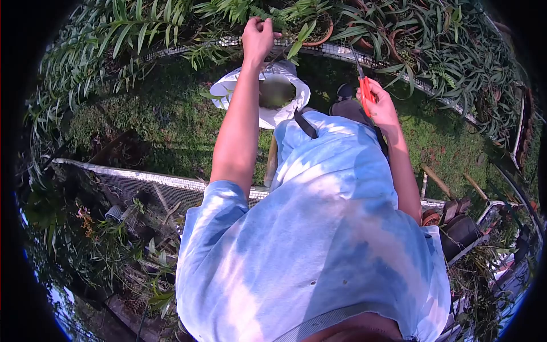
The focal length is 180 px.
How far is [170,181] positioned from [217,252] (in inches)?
28.67

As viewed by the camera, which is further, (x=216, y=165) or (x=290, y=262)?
(x=216, y=165)

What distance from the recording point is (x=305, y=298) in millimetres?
136

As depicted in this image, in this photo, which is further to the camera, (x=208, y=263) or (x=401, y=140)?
(x=401, y=140)

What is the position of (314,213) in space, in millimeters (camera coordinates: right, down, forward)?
(40, 49, 220)

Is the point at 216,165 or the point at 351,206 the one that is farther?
the point at 216,165

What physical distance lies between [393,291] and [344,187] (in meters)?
0.17

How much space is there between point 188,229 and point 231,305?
16.8 centimetres

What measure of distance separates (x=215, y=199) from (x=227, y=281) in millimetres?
133

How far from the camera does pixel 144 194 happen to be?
30.40 inches

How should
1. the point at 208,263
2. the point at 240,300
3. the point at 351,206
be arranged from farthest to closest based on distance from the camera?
the point at 351,206 > the point at 208,263 > the point at 240,300

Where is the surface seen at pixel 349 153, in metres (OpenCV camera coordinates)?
(0.125, -0.041, 0.317)

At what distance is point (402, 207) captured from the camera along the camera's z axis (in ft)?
1.12

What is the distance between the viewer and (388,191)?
0.951 feet

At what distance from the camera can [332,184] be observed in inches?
10.75

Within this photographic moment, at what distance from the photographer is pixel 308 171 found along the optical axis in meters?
0.31

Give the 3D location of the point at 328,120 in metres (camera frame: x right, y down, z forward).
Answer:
(0.123, -0.148, 0.451)

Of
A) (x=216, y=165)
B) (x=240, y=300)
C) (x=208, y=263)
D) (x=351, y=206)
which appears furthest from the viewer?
(x=216, y=165)

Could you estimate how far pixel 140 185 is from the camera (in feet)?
2.49

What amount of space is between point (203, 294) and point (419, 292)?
26.3cm

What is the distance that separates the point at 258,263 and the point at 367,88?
1.407ft

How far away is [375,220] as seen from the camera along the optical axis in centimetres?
20.5

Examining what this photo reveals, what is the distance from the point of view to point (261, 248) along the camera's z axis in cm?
19.6
